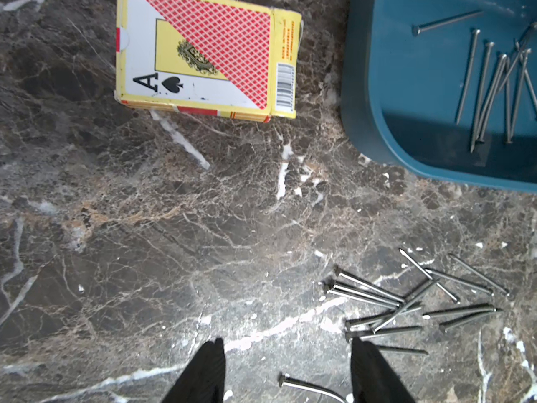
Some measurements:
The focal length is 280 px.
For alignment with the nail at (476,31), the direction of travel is right.
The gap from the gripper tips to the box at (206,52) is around sixteen centimetres.
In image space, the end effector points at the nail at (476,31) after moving up.
